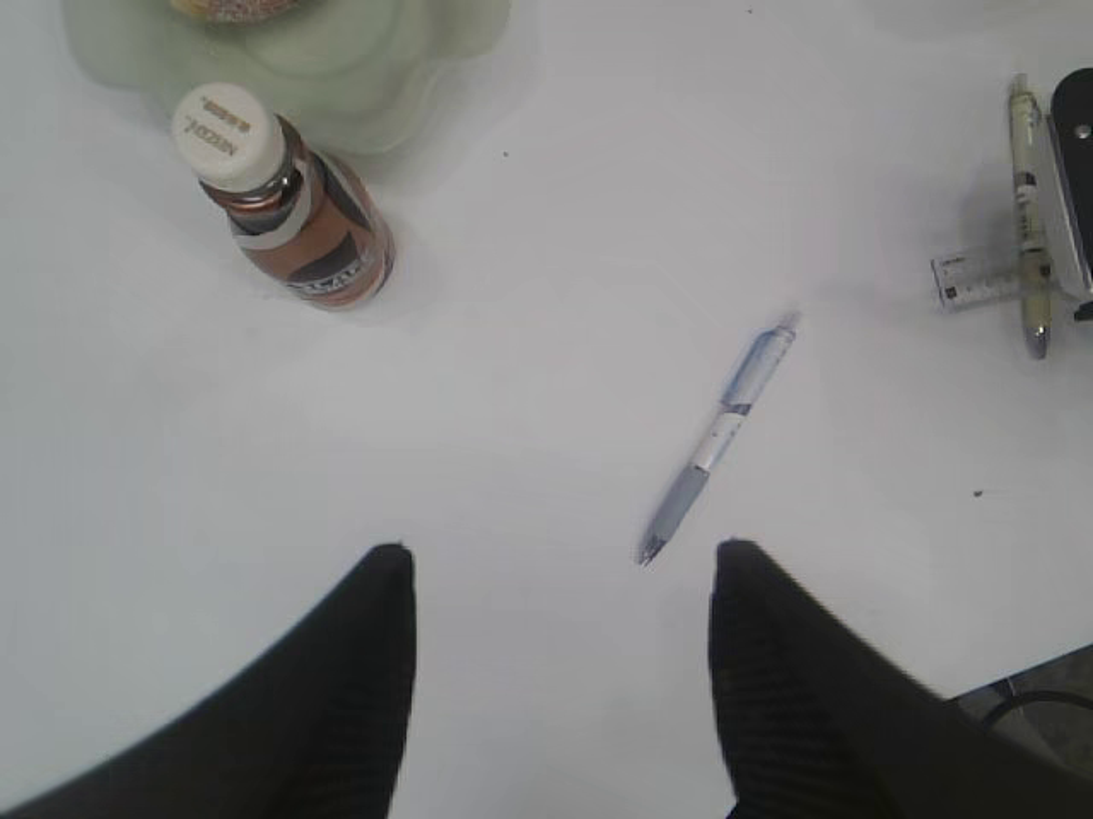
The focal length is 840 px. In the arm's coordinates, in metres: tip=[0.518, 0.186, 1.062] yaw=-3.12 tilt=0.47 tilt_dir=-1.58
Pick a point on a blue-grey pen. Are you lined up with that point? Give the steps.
Blue-grey pen: at (772, 345)
Spot straight below the gripper: (545, 506)
Gap right in the picture ≈ 0.113 m
Gap up in the picture ≈ 0.081 m
Picture right, in the arm's axes = (cos(yaw), sin(yaw)) = (cos(-3.12), sin(-3.12)) = (-1.000, -0.022)
Picture up, in the arm's axes = (-sin(yaw), cos(yaw)) = (0.022, -1.000)
Move = gap right * picture right + gap up * picture up = 0.113 * (-1.000, -0.022) + 0.081 * (0.022, -1.000) = (-0.111, -0.083) m
New position = tip + move = (0.518, 0.186) + (-0.111, -0.083) = (0.407, 0.103) m
Length of the move = sqrt((-0.111)^2 + (-0.083)^2) = 0.139 m
Lined up (within 0.02 m)? 0.139 >= 0.02, so no
